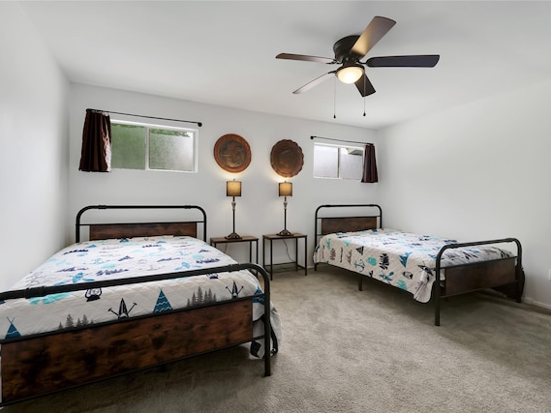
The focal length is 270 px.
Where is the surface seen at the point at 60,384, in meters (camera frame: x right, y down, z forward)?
(-1.09, 0.90, 1.37)

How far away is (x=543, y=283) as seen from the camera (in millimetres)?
3104

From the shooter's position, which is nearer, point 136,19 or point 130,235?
point 136,19

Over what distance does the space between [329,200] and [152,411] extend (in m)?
4.02

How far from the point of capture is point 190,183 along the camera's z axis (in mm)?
3910

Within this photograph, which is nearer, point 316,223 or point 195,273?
point 195,273

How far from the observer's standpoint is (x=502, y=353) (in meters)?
2.15

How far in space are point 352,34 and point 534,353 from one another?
2.94 m

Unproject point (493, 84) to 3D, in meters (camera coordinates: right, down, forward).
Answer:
(2.58, -1.44, 3.25)

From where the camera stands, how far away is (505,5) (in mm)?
1925

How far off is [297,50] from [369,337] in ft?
8.83

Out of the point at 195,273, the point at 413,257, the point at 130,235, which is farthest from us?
the point at 130,235

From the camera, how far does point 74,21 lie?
217 centimetres

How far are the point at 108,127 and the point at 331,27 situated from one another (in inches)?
111

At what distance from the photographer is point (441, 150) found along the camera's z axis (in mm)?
4244

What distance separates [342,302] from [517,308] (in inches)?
75.2

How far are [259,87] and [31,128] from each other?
2299 mm

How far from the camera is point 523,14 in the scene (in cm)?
202

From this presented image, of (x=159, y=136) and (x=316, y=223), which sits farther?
(x=316, y=223)

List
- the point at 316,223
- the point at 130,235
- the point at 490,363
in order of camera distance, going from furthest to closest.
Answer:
1. the point at 316,223
2. the point at 130,235
3. the point at 490,363

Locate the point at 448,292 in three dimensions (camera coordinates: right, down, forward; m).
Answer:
(1.70, 0.84, 2.68)

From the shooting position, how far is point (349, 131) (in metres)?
5.15

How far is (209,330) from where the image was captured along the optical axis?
1714mm
